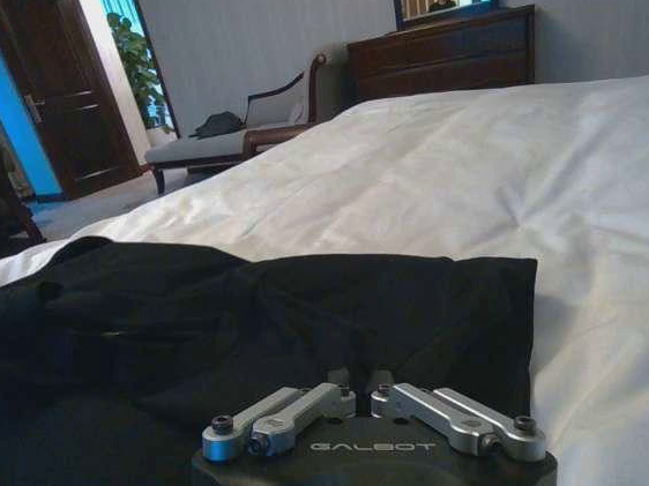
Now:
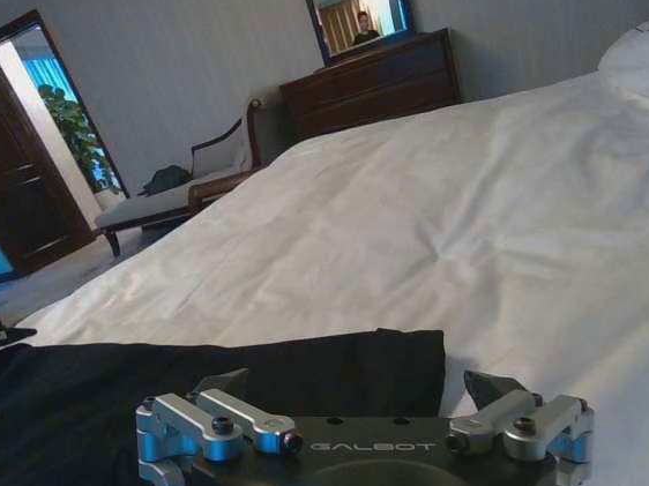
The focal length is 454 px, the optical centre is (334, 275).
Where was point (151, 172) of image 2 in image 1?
[205, 116]
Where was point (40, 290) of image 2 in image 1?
[85, 215]
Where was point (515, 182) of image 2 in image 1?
[612, 161]
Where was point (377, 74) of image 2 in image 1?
[450, 45]
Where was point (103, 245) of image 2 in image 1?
[149, 181]
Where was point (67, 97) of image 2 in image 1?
[133, 29]
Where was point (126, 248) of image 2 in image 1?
[170, 187]
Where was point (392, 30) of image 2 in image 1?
[472, 1]
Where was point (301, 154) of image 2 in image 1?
[367, 112]
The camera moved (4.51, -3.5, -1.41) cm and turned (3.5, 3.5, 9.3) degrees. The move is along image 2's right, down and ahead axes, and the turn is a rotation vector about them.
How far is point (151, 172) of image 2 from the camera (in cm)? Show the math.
Same point in image 1: (205, 116)
Lens distortion: small
Corrected for the turn = (205, 116) rotated by (-3.5, -3.5, -9.3) degrees = (155, 168)
Disparity in x = 155 - 151 = 4 px, too small to triangulate
Depth ~ 423.5 cm
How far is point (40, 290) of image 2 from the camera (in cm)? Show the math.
Same point in image 1: (85, 215)
Lens distortion: small
Corrected for the turn = (85, 215) rotated by (-3.5, -3.5, -9.3) degrees = (44, 286)
Disparity in x = 44 - 40 = 4 px, too small to triangulate
Depth ~ 361.9 cm
